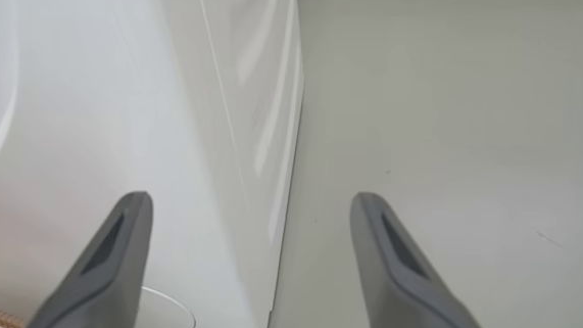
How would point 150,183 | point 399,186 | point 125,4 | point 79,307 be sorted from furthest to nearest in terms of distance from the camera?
point 399,186 > point 150,183 > point 125,4 > point 79,307

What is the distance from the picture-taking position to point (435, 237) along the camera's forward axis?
58.7 centimetres

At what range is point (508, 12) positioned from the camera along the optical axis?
3.004 feet

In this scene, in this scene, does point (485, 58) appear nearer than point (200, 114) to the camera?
No

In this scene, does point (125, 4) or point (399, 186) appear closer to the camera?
point (125, 4)

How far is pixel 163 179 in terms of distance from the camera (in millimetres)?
310

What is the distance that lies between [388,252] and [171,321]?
1.313 ft

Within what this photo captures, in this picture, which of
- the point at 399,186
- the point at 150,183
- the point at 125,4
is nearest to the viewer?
the point at 125,4

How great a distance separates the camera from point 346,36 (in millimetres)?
907

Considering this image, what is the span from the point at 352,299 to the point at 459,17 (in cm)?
60.0

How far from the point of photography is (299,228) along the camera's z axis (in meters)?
0.610

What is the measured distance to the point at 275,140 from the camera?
1.718 ft

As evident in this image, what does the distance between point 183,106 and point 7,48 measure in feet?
0.338

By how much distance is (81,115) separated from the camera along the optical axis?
0.911ft

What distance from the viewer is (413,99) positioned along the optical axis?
773 millimetres

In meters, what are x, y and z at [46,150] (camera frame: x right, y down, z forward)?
(-0.155, -0.008, 0.301)

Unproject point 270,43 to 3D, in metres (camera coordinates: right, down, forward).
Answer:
(-0.022, -0.116, 0.485)

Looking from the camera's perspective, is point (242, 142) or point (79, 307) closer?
point (79, 307)

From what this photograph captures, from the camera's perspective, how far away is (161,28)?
23.6 centimetres

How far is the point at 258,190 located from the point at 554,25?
27.08 inches

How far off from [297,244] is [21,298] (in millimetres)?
300

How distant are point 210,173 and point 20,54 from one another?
126 millimetres

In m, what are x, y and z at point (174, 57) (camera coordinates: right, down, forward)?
(-0.060, -0.053, 0.247)
